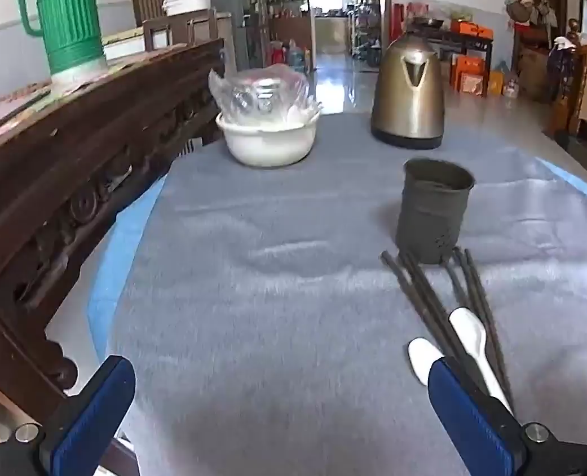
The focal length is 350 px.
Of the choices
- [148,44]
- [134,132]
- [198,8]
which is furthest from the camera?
[198,8]

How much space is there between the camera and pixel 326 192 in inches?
20.27

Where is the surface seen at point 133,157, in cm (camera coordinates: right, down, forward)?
(-27.2, -14.2, 54.0)

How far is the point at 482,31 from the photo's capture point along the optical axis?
305.2cm

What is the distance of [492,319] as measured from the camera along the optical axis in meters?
0.309

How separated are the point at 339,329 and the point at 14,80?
1697mm

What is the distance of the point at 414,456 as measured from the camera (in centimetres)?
21.4

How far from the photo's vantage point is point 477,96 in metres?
3.479

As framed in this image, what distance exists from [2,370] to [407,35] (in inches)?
32.56

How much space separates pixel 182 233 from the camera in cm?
44.5

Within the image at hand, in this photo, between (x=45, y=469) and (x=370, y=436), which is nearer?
(x=45, y=469)

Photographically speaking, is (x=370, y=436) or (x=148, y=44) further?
(x=148, y=44)

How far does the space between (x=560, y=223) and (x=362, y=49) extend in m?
4.732

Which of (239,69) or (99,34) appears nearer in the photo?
(99,34)

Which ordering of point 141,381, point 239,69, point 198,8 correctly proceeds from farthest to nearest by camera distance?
1. point 239,69
2. point 198,8
3. point 141,381

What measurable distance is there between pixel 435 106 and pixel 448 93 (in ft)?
11.399

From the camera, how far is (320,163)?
1.951ft

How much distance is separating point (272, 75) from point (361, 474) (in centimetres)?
55.1

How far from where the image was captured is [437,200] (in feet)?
1.093

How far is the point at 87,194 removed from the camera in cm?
43.1

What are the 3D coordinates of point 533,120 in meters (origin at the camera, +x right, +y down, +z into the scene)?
(2.560, -1.289, 2.894)

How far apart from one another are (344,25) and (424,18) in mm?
1210

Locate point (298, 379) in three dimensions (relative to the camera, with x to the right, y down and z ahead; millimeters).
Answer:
(5, 120, 276)
